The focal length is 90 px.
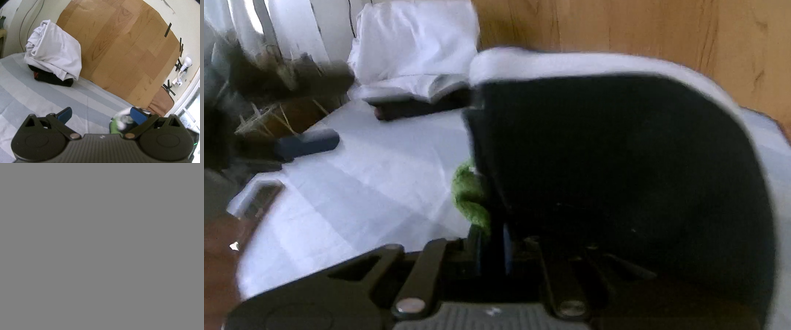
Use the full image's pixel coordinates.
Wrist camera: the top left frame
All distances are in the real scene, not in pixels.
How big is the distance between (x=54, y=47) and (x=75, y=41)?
0.359 ft

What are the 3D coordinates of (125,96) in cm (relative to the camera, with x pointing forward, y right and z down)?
(58.8, 15.0, 6.8)

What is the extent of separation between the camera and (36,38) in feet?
0.725

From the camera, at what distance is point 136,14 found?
0.369m

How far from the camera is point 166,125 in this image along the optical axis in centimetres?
6.2

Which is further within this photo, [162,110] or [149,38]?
[162,110]

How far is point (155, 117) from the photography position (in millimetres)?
82

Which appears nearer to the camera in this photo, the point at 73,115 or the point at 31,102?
the point at 31,102

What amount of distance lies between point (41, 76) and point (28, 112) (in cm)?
13.5

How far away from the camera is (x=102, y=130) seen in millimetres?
259

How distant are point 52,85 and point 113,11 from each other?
0.450 m

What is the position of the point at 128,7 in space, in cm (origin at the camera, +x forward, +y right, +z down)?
(35.3, 14.1, -41.3)

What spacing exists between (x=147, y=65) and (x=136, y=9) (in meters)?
0.346

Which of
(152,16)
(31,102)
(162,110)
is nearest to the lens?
(31,102)

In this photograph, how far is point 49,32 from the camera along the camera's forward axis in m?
0.239

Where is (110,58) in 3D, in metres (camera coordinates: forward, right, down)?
(0.488, 0.046, -0.146)

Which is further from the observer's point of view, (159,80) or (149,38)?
(159,80)

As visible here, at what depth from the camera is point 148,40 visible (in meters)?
0.443

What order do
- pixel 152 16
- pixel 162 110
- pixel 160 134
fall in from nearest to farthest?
1. pixel 160 134
2. pixel 152 16
3. pixel 162 110

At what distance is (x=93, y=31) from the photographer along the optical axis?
41.8 cm

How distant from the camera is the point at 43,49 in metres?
0.233

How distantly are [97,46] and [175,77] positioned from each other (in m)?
0.634

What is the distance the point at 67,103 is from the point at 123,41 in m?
0.405
